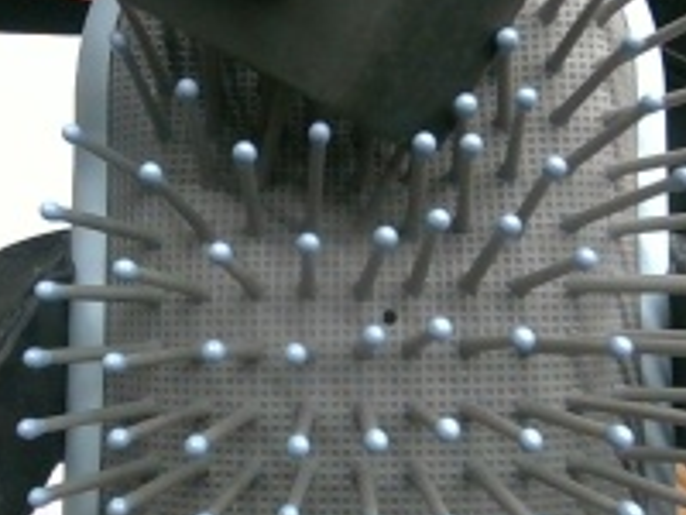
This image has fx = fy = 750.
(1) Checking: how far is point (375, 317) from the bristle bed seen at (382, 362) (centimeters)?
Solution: Looks like 0.5 centimeters.
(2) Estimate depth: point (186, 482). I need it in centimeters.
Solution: Roughly 7.7 centimeters from the viewpoint.
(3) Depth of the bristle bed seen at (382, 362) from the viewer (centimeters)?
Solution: That's 8.0 centimeters.
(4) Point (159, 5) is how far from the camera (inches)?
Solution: 2.6 inches from the camera.
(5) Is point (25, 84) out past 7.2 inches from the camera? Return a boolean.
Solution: True
